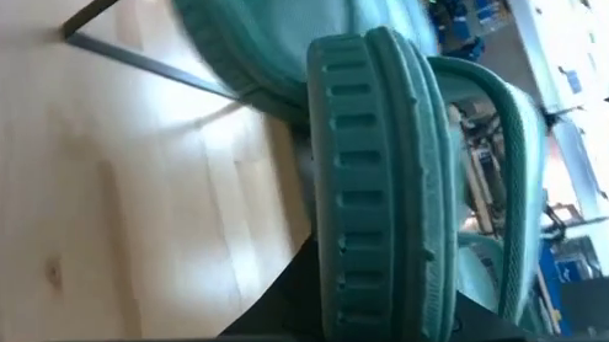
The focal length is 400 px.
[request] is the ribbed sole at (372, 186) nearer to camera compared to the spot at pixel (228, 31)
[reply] Yes.
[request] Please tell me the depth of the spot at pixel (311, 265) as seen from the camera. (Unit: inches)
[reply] Roughly 3.3 in from the viewpoint.
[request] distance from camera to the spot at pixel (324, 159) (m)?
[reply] Estimated at 0.063 m.
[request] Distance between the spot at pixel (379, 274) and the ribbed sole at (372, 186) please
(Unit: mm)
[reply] About 13 mm apart.
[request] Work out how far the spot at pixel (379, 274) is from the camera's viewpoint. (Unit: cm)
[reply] It's about 5.9 cm away.
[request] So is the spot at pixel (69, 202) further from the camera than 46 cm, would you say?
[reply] No.
